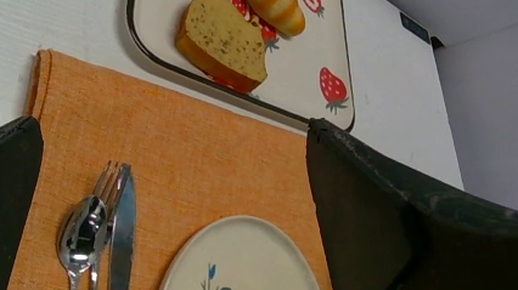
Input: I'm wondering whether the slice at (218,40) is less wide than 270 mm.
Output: yes
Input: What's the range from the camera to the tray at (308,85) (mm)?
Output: ~602 mm
